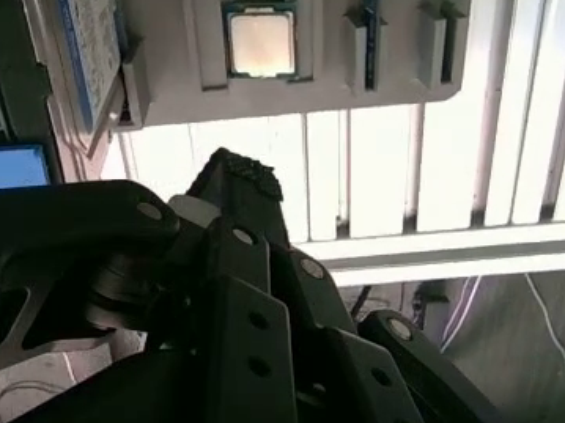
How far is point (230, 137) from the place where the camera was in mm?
348

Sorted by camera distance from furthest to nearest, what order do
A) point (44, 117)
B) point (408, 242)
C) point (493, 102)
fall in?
point (408, 242), point (493, 102), point (44, 117)

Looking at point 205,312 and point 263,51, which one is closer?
point 205,312

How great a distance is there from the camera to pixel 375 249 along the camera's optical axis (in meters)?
0.395

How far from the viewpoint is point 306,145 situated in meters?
0.357

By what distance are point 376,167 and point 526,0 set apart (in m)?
0.110

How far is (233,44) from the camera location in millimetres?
306

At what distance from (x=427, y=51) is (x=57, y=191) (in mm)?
246

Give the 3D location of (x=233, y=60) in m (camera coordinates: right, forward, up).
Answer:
(-0.025, 0.311, 0.075)

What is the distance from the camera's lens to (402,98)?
1.104 ft

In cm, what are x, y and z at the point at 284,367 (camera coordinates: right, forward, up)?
(0.0, 8.7, -2.2)

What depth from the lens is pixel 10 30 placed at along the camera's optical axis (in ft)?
0.517

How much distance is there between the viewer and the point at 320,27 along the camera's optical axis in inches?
11.96

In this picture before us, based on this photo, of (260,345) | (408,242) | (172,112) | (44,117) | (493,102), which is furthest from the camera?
(408,242)

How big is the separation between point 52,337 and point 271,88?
24.2 centimetres

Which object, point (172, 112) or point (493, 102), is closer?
point (172, 112)

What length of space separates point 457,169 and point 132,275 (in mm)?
296

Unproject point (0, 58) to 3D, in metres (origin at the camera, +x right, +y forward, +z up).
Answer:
(-0.076, 0.161, 0.041)

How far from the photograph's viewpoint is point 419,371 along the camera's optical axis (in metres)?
0.115

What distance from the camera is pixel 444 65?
311 mm

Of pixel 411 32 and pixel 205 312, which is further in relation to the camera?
pixel 411 32

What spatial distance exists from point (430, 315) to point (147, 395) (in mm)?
1423

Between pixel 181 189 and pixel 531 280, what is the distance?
1282 millimetres
